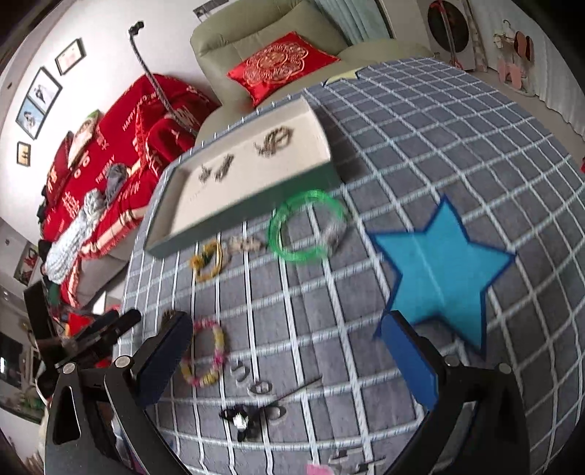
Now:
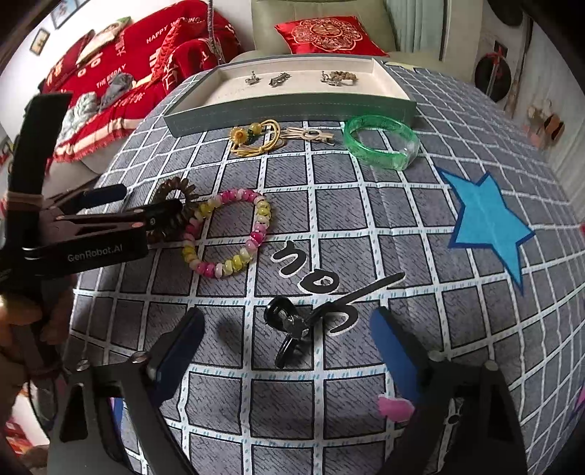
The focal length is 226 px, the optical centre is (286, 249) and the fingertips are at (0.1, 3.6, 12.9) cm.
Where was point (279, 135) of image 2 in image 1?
[223, 254]
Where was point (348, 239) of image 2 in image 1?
[276, 353]
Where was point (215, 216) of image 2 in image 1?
[196, 340]
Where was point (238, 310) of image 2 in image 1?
[218, 406]
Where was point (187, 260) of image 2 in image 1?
[185, 378]
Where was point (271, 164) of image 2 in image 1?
[222, 289]
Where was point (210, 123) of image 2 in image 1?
[179, 244]
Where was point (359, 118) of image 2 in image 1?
[284, 206]
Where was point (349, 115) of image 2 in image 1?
[279, 199]
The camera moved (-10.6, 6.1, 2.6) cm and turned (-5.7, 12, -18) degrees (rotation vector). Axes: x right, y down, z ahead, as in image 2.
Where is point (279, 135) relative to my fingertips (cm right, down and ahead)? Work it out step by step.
Same point in image 1: (223, 254)
Lens distortion: small
With the camera's turn undone = (223, 254) rotated by (5.7, -12, 18) degrees = (173, 202)
Disparity in x = 173 - 279 = -106 px
Pixels from centre = 173 - 286 = -113 px
Depth = (focal length × move right - pixels from centre × move ahead) / disparity = (226 × (-10.6) - (-113) × 2.6) / (-106) = (-2395.6 - (-293.8)) / (-106) = -2101.8 / (-106) = 19.8 cm
Right of the camera ≈ -0.7 cm
Down from the camera ≈ -11.0 cm
Offset = (right, down, depth) - fingertips = (-0.7, -11.0, 19.8) - (0.1, 3.6, 12.9) = (-0.8, -14.6, 6.9) cm
Between the fingers? no
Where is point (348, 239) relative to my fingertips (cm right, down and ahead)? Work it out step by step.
Same point in image 1: (276, 353)
Lens distortion: small
With the camera's turn undone = (276, 353) rotated by (5.7, -12, 18) degrees = (201, 316)
Disparity in x = 201 - 348 = -147 px
Pixels from centre = 201 - 286 = -85 px
Depth = (focal length × move right - pixels from centre × move ahead) / disparity = (226 × (-10.6) - (-85) × 2.6) / (-147) = (-2395.6 - (-221)) / (-147) = -2174.6 / (-147) = 14.8 cm
Right of the camera = (x - centre x) × depth / focal length = (348 - 286) × 14.8 / 226 = 4.1 cm
Down from the camera = (y - centre y) × depth / focal length = (239 - 249) × 14.8 / 226 = -0.7 cm
Offset = (right, down, depth) - fingertips = (4.1, -0.7, 14.8) - (0.1, 3.6, 12.9) = (4.0, -4.3, 1.9) cm
Between the fingers? no
